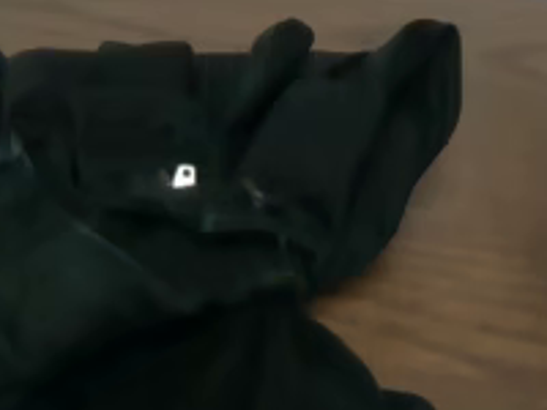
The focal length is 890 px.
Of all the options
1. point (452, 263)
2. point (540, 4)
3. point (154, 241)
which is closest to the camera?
point (154, 241)

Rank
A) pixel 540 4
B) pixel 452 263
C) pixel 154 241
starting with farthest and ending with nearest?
pixel 540 4, pixel 452 263, pixel 154 241

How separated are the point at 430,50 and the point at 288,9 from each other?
0.21 m

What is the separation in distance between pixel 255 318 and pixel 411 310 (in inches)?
3.50

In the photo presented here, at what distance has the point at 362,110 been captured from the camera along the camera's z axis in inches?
12.95

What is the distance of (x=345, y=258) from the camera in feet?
1.07

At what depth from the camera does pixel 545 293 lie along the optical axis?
351 millimetres

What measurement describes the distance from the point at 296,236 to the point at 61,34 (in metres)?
0.26

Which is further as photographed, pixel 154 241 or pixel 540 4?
pixel 540 4

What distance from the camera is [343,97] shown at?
0.33m

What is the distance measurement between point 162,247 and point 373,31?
28.2 centimetres

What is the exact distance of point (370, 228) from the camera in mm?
330

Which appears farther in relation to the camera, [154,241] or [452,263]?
[452,263]

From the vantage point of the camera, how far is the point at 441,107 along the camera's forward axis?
0.35m

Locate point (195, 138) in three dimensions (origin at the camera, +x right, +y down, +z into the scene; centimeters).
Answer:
(-2.7, -2.5, 32.5)

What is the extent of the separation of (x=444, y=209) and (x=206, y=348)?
16.4cm

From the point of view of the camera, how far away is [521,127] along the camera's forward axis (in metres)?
0.45

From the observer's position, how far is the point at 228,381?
0.829 feet

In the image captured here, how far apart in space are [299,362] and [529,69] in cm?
30.1

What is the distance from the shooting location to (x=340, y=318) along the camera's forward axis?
33.7 cm

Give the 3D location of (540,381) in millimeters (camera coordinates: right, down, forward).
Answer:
(95, 63, 316)

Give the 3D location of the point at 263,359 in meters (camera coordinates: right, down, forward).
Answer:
(-0.002, 0.043, 0.260)
